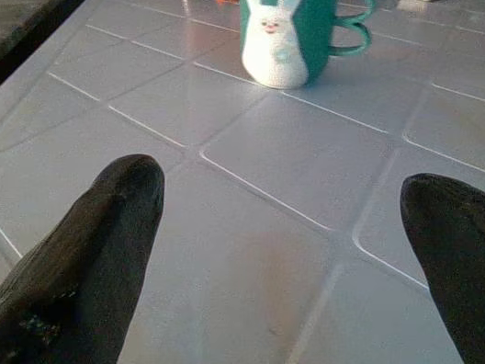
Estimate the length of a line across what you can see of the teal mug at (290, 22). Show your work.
Actual size ≈ 9.6 cm
Edge pixels: (241, 20), (365, 26)
Size in the image = √((365 - 241)² + (26 - 20)²) = 124 px
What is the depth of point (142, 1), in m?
0.570
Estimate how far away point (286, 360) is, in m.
0.126
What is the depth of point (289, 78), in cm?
29.7
